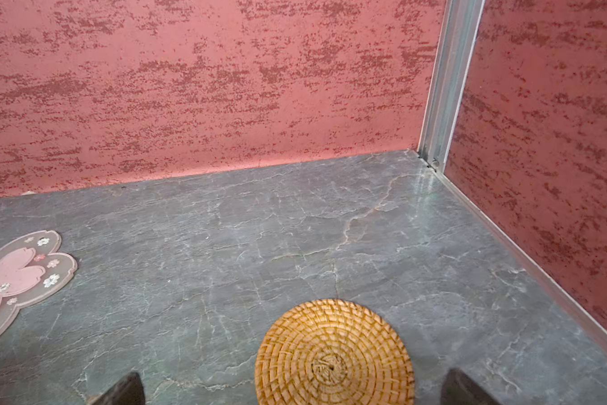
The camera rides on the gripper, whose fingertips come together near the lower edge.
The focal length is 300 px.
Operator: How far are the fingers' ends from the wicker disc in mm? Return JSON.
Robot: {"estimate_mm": 124}
